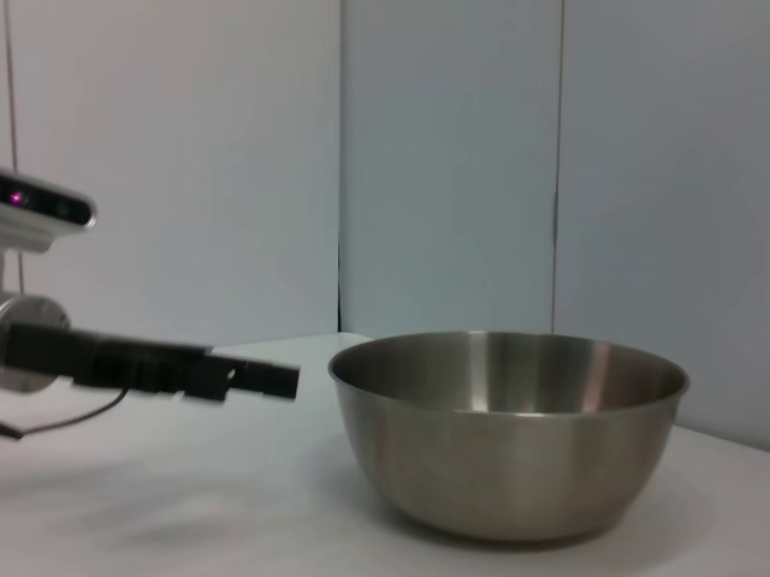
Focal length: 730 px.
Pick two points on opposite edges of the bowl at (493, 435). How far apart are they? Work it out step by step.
Real size ≈ 17.7 cm
Edge pixels: (347, 431), (665, 442)
Apparent size = √((665 - 347)² + (442 - 431)²) = 318 px
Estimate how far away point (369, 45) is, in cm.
94.8
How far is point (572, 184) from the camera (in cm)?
70.3
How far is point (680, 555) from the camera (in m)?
0.41
